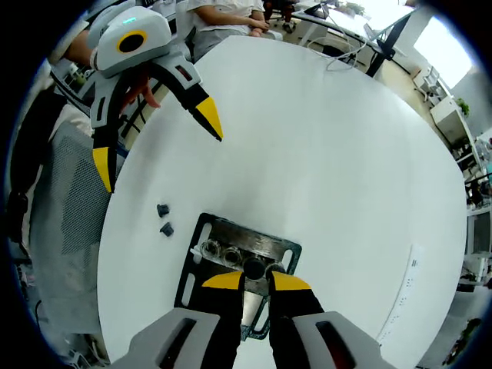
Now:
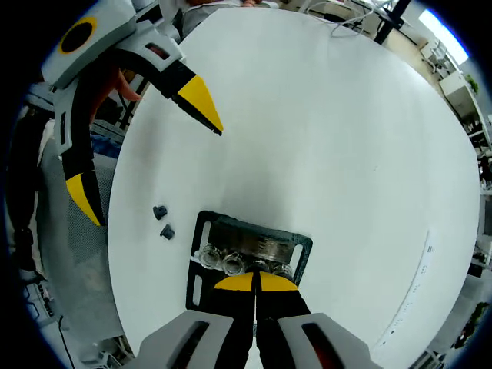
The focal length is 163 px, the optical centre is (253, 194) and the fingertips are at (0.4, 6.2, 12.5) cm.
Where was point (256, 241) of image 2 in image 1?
[253, 237]
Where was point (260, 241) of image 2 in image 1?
[257, 238]
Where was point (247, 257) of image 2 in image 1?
[243, 252]
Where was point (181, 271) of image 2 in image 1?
[175, 268]
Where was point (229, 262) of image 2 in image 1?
[228, 255]
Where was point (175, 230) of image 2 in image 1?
[175, 228]
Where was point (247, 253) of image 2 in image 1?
[244, 248]
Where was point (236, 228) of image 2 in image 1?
[235, 226]
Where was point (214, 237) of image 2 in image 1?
[215, 232]
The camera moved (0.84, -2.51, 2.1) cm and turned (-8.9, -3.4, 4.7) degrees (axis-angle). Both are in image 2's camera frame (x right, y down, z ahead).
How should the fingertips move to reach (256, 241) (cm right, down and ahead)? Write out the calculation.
Match in image 1: (253, 237)
Lens distortion: small
Corrected for the turn = (253, 237) rotated by (8.9, 3.4, -4.7) degrees = (265, 210)
Shift in y = 210 - 241 = -31 px
Pixels from centre = 210 - 194 = 16 px
Depth = (focal length * move down - pixels from centre * move ahead) / shift = (163 * (-2.51) - 16 * 2.1) / (-31) = (-409.13 - 33.6) / (-31) = -442.73 / (-31) = 14.3 cm
Right of the camera = (x - centre x) * depth / focal length = (256 - 253) * 14.3 / 163 = 0.3 cm
Down from the camera = (y - centre y) * depth / focal length = (241 - 194) * 14.3 / 163 = 4.1 cm
From the fingertips = (right, down, depth) - fingertips = (0.3, 4.1, 14.3) - (0.4, 6.2, 12.5) = (-0.1, -2.1, 1.8) cm
Is that point where the fingertips would close? no
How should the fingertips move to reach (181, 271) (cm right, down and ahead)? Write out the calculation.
Match in image 1: (175, 268)
Lens distortion: significant, but it mostly cancels in the depth
Corrected for the turn = (175, 268) rotated by (8.9, 3.4, -4.7) degrees = (195, 243)
Shift in y = 243 - 271 = -28 px
Pixels from centre = 243 - 194 = 49 px
Depth = (focal length * move down - pixels from centre * move ahead) / shift = (163 * (-2.51) - 49 * 2.1) / (-28) = (-409.13 - 102.9) / (-28) = -512.03 / (-28) = 18.3 cm
Right of the camera ~ -9.4 cm
Down from the camera ~ 10.1 cm
From the fingertips = (right, down, depth) - fingertips = (-9.4, 10.1, 18.3) - (0.4, 6.2, 12.5) = (-9.8, 3.9, 5.8) cm
Is that point where the fingertips would close? no
